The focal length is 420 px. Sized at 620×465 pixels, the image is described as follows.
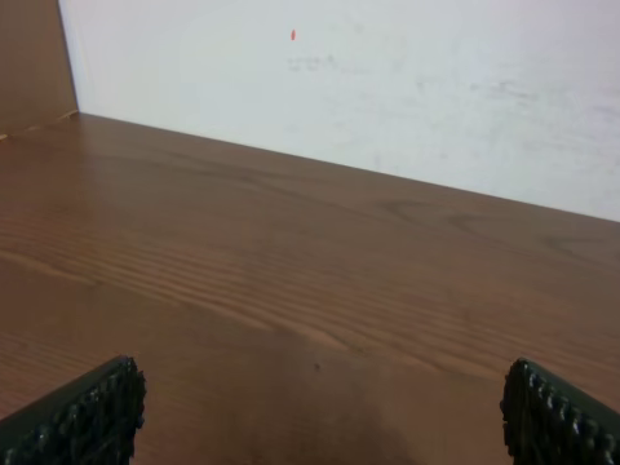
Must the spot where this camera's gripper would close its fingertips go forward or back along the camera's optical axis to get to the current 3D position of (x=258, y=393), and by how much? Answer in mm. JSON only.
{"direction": "forward", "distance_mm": 185}

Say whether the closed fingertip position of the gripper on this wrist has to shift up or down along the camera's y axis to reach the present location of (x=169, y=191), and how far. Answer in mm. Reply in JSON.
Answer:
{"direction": "up", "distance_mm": 81}

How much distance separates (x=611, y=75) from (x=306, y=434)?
1.730 feet

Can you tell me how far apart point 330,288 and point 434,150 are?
0.298 metres

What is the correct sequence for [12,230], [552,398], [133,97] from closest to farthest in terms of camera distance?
[552,398] < [12,230] < [133,97]

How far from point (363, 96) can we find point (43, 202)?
1.313ft

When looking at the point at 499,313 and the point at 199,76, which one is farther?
the point at 199,76

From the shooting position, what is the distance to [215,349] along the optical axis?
0.308 metres

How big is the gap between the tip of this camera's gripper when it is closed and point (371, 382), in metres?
0.217

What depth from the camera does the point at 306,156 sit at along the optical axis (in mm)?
626

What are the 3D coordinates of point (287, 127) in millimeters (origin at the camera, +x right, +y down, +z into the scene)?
(-32, -152, 610)

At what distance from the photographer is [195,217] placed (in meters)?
0.458

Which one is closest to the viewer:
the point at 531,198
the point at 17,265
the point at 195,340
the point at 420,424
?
the point at 420,424

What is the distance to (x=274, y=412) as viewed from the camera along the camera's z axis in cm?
26.9

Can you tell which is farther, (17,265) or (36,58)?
(36,58)

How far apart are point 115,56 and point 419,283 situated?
0.542 metres

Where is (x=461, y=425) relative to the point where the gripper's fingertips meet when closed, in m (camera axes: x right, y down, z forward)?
(0.098, 0.094, 0.178)

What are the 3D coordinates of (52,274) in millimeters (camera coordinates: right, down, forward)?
(-216, 35, 359)

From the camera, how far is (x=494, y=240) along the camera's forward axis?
0.481 metres

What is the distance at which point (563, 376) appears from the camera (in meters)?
0.317

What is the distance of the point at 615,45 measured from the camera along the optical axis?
46.6cm

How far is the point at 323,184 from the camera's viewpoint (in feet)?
1.837

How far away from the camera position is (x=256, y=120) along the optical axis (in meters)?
0.616

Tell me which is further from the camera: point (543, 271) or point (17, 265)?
point (543, 271)

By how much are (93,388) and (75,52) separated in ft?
2.300

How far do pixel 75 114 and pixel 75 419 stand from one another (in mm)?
722

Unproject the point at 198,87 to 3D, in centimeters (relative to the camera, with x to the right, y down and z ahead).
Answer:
(-16.1, -21.0, 61.4)
